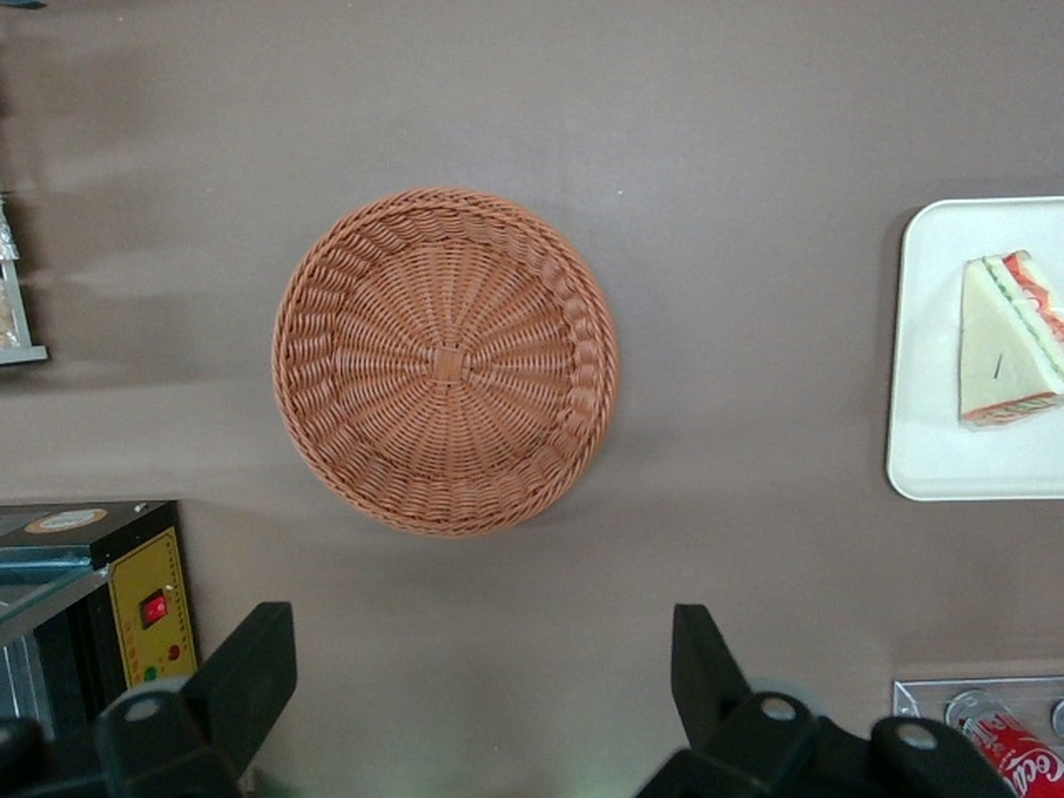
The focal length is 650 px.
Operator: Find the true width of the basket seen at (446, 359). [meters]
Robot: 0.289 m.
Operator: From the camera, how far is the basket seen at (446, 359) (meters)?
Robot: 0.578 m.
